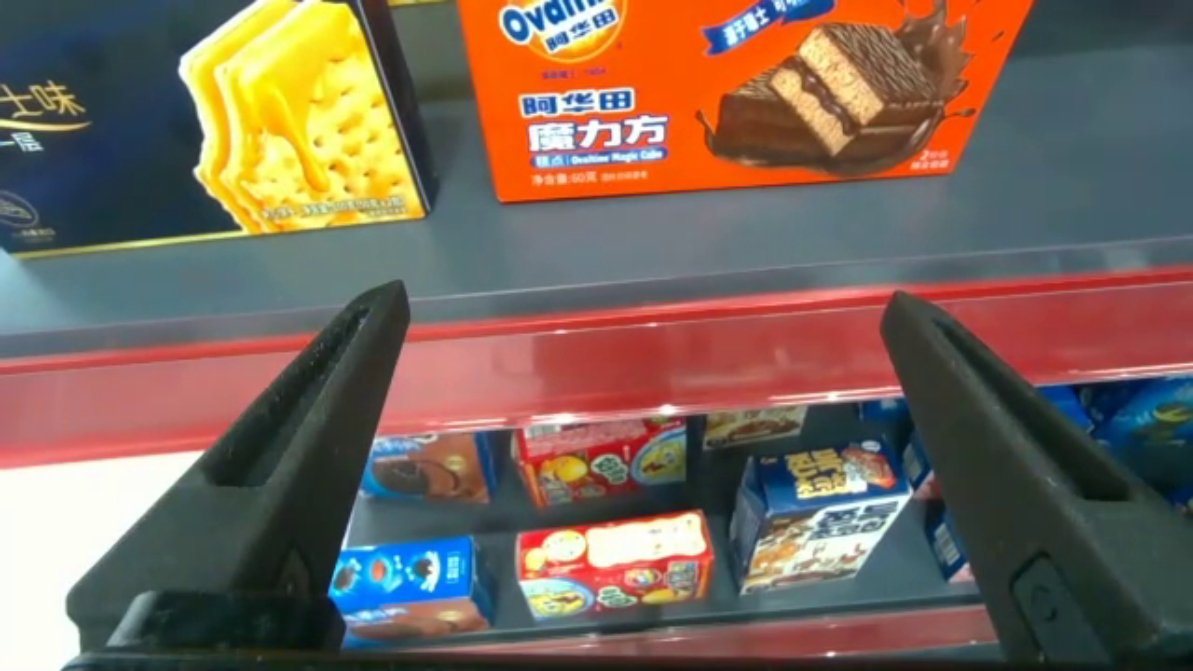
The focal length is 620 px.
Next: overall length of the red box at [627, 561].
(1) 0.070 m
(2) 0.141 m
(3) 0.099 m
(2)
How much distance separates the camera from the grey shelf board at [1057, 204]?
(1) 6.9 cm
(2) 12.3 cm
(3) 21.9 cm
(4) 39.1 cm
(3)
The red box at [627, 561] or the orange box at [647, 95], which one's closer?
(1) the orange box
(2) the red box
(1)
